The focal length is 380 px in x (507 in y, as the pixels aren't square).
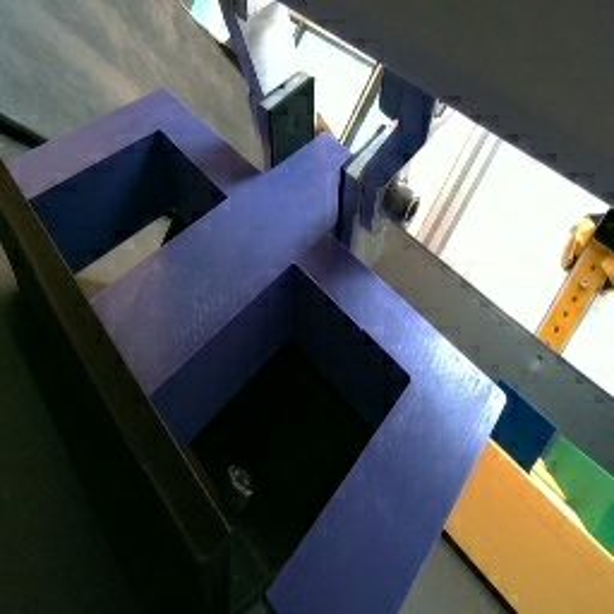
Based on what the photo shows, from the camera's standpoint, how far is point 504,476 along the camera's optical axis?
0.22 meters

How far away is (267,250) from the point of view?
16.0 cm

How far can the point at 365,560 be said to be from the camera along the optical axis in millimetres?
106

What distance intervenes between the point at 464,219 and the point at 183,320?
0.63 m

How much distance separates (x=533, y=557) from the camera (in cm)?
20.7

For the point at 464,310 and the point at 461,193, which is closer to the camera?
the point at 464,310

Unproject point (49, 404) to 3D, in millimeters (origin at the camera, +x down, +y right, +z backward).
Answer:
(21, -73, -108)

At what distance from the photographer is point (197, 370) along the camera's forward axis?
0.14m

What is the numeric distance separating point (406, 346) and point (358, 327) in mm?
19

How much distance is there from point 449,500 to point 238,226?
114 millimetres

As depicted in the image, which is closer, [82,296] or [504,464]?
[82,296]

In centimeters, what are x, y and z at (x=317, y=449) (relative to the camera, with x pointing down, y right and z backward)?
(3.9, 0.6, -13.4)

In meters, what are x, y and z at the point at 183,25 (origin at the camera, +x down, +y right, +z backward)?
(-0.241, -0.133, -0.424)

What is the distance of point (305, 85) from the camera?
0.598 feet

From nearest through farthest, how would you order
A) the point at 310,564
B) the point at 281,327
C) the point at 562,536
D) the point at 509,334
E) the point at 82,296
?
the point at 82,296 → the point at 310,564 → the point at 281,327 → the point at 562,536 → the point at 509,334

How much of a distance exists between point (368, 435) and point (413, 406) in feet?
0.06

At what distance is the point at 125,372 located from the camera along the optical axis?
0.240 ft

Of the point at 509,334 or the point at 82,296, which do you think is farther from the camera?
the point at 509,334

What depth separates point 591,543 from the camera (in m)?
0.20

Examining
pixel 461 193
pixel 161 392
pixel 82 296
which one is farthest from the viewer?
pixel 461 193

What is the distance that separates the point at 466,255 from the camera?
0.67 meters

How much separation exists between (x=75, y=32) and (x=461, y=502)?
1.229ft

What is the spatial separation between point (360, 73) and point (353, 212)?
2990 millimetres
